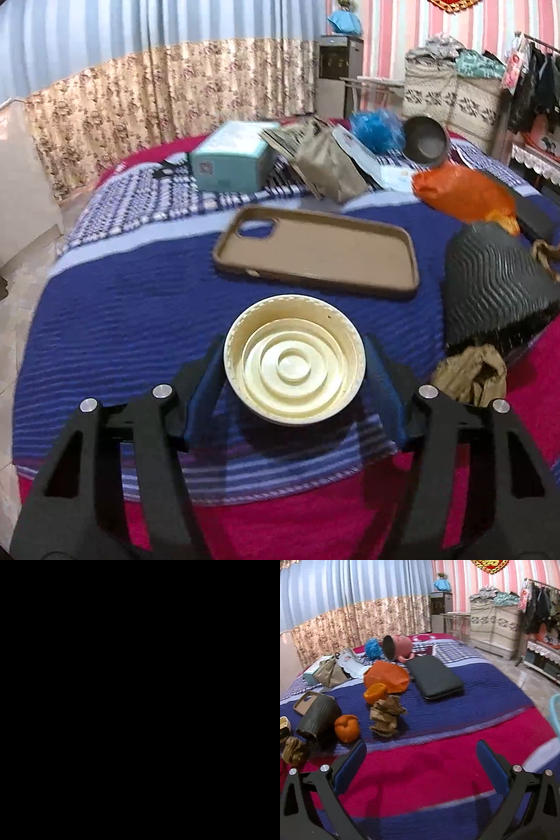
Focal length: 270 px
### Between the tan bag at (328, 166) and the crumpled brown paper wad at (470, 375), what's the distance? Answer in centimeters. Just the number.
19.8

### which is deeper the tan bag at (328, 166) or the point at (333, 49)
point at (333, 49)

### If I drew a straight line from the brown phone case at (315, 250) to the cream foil cup at (294, 360), how long would it be? Answer in centimeters. Just the number.
10.7

### Does the camera see the brown phone case at (315, 250) from a shorter distance than the cream foil cup at (294, 360)?
No

### Give me the depth of the teal box at (229, 162). Answer in centimeters. Just the number.
23.4

### Would you say the crumpled brown paper wad at (470, 375) lies more than 6 cm from where the camera is?
Yes

### What's the camera depth reading for the point at (506, 318)? Answer in centimeters. Just the number.
9.5

### If I'm looking through this camera, how far away is the point at (417, 355)? Answer in centimeters. Just the number.
13.4

